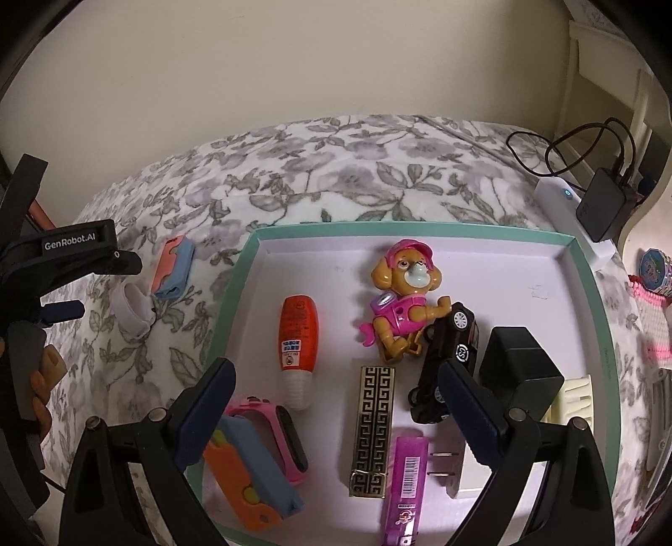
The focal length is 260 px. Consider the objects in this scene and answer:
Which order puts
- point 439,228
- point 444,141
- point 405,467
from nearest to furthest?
1. point 405,467
2. point 439,228
3. point 444,141

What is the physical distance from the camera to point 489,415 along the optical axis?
64 mm

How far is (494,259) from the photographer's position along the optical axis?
18.6cm

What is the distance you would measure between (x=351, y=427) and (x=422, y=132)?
0.373m

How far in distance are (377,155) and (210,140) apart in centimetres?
38.7

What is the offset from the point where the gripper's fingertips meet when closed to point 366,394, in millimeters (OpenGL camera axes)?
(17, -24, -9)

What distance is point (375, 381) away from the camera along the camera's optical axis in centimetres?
14.2

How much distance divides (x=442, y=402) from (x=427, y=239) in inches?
4.93

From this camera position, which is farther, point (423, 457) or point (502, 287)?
point (502, 287)

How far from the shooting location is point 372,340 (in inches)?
6.18

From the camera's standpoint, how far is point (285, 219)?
0.249 metres

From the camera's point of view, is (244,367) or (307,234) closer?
(244,367)

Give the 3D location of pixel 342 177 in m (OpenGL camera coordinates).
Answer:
(0.009, 0.125, -0.271)

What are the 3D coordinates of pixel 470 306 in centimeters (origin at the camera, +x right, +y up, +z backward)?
(9.9, -1.3, -17.0)

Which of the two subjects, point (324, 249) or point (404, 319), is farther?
point (324, 249)

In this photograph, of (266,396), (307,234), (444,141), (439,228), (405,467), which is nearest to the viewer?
(405,467)

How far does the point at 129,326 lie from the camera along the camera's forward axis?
0.612 feet

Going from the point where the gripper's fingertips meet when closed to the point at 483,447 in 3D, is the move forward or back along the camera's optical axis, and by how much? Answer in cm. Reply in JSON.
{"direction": "back", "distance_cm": 6.8}

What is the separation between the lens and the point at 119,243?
31.0 cm

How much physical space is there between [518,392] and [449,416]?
0.189ft

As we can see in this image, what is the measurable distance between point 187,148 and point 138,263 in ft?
1.505

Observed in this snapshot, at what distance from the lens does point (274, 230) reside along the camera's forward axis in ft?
0.671

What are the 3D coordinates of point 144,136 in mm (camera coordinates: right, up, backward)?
(-478, 382, -426)

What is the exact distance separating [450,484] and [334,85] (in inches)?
20.82

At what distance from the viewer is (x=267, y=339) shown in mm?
185

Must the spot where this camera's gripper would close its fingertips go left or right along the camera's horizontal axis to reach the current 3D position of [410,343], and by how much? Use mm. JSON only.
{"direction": "right", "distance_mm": 46}

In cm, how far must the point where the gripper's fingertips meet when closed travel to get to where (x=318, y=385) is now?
4.3
